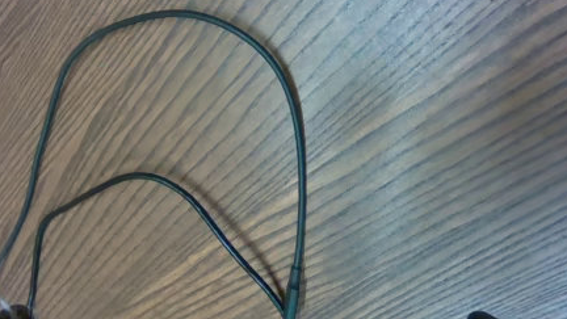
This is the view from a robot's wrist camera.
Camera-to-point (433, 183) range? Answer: Around 0.225m.
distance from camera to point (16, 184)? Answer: It's 0.336m away.
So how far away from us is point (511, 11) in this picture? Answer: Around 0.197m.
